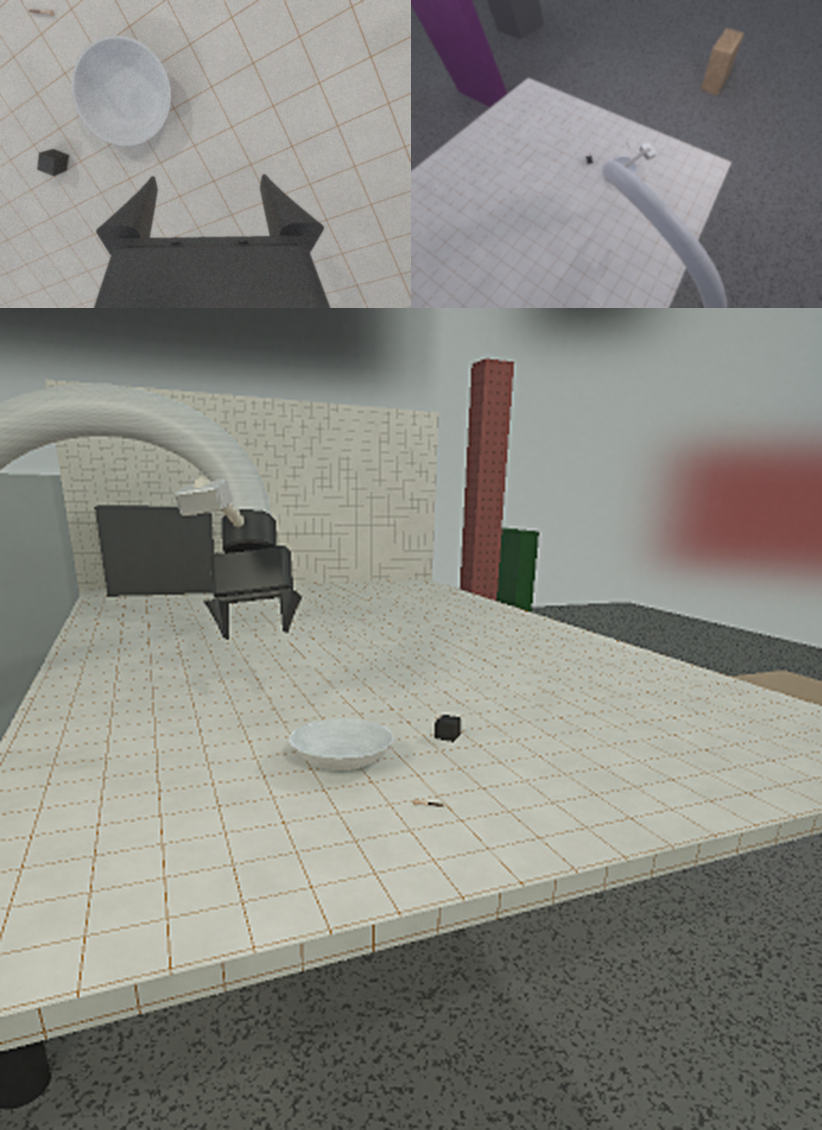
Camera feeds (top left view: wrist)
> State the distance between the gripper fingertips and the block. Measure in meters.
~0.256 m.
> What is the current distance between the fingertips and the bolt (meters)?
~0.309 m.
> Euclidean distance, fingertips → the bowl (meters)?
~0.197 m.
